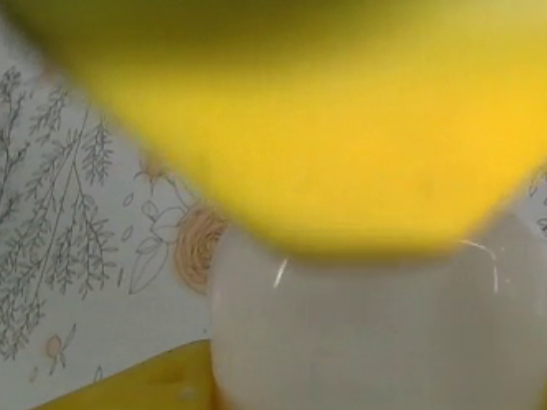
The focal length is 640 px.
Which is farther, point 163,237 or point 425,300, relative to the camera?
point 163,237

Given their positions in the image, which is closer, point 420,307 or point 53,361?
point 420,307

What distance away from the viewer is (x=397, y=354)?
0.072 m

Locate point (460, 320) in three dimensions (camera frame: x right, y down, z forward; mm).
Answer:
(21, 13, 71)

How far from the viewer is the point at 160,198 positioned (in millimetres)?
293

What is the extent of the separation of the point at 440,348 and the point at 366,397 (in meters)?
0.010

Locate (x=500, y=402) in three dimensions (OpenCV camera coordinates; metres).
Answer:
(0.026, 0.023, 0.073)

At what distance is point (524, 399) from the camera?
2.88 inches

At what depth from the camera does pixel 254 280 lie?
7.7cm

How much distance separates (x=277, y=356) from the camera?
76mm

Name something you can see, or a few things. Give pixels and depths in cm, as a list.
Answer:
- white pebble-shaped charging case [383, 387]: 7.3 cm

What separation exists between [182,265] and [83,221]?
0.064 metres

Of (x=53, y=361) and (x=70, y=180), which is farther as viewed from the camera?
(x=70, y=180)

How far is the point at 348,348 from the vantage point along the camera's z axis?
73mm

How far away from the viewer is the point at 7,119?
36.5 centimetres

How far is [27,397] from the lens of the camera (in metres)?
0.303

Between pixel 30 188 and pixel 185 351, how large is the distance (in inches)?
10.78
